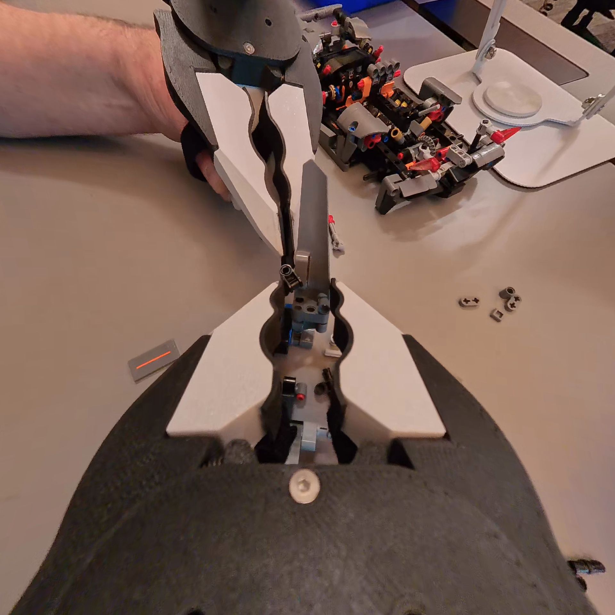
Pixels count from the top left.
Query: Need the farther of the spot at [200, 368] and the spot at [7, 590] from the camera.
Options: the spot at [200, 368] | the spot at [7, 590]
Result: the spot at [7, 590]
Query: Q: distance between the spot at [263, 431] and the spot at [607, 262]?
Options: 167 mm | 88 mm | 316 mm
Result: 316 mm
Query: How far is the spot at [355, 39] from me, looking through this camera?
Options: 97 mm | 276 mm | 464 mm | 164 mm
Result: 276 mm
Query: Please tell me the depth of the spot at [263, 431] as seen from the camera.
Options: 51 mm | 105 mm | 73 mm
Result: 73 mm
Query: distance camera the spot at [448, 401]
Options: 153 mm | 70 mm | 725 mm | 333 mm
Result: 70 mm
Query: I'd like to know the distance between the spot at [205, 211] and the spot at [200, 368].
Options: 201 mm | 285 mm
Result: 201 mm
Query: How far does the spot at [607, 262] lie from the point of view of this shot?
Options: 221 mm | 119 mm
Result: 221 mm
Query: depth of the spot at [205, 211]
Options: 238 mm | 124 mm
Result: 238 mm
